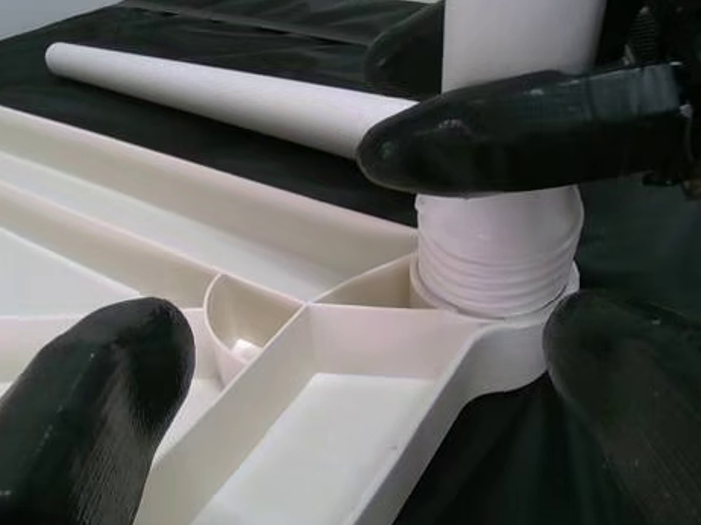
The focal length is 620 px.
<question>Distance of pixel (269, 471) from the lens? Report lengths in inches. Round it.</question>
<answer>6</answer>
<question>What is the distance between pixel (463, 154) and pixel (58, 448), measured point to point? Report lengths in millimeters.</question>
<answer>102</answer>
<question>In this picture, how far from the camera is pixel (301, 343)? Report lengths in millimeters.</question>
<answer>185</answer>
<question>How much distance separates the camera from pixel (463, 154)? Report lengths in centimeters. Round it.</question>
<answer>14</answer>
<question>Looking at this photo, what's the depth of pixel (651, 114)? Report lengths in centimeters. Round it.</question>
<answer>13</answer>
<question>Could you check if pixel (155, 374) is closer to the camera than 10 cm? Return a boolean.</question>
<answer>True</answer>
